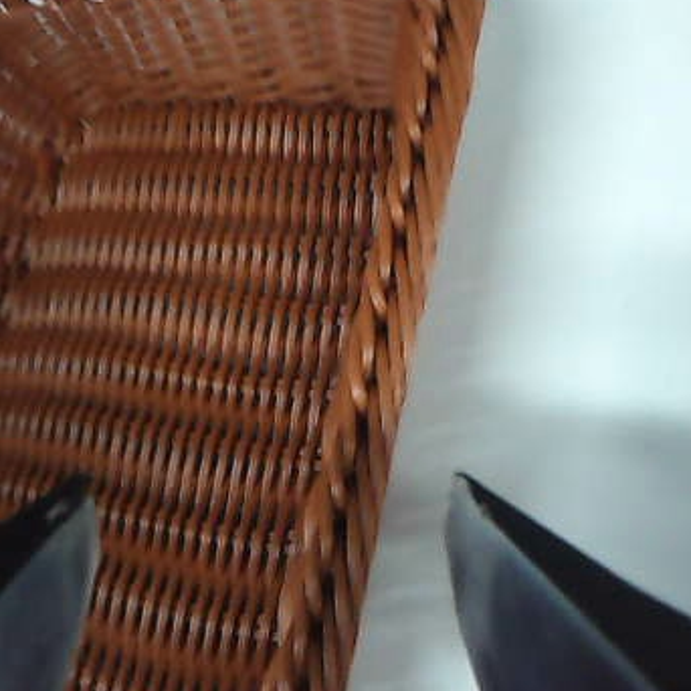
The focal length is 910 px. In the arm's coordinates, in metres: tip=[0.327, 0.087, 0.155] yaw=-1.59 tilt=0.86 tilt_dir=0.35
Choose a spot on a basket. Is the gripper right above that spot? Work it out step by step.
Basket: pixel (199, 306)
Where the gripper would land: (467, 628)
Offset right in the picture ≈ -0.072 m
Offset up in the picture ≈ 0.095 m
Picture right, in the arm's axes = (cos(yaw), sin(yaw)) = (cos(-1.59), sin(-1.59)) = (-0.019, -1.000)
Picture up, in the arm's axes = (-sin(yaw), cos(yaw)) = (1.000, -0.019)
Move = offset right × picture right + offset up × picture up = -0.072 × (-0.019, -1.000) + 0.095 × (1.000, -0.019) = (0.096, 0.070) m
New position = tip + move = (0.327, 0.087) + (0.096, 0.070) = (0.423, 0.157) m
Distance to move = √(0.096² + 0.070²) = 0.119 m
Lined up (within 0.02 m)? 0.119 ≥ 0.02, so no
